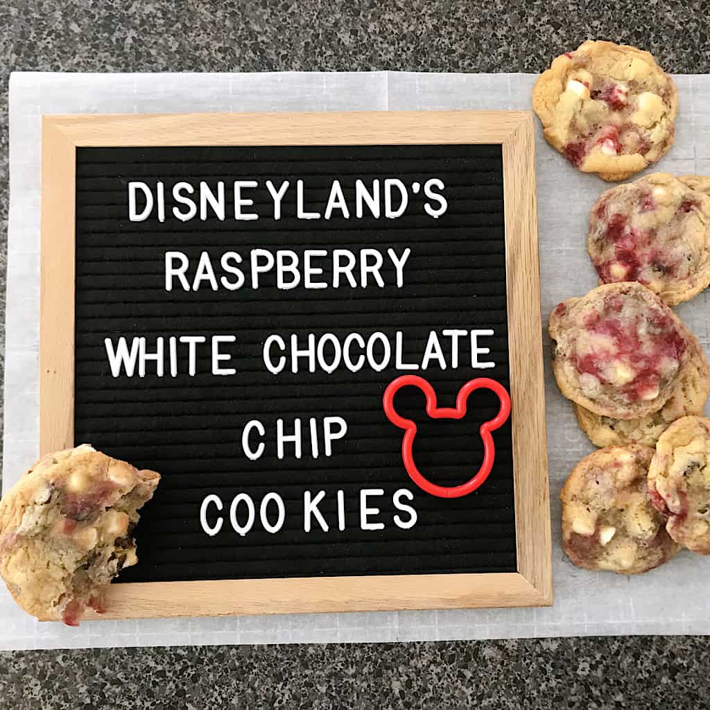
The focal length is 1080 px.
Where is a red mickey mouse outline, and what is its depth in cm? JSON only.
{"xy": [446, 414], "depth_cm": 54.0}
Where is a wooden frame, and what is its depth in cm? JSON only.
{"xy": [519, 349], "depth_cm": 55.3}
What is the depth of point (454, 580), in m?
0.544
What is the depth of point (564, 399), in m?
0.565
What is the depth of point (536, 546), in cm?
54.6
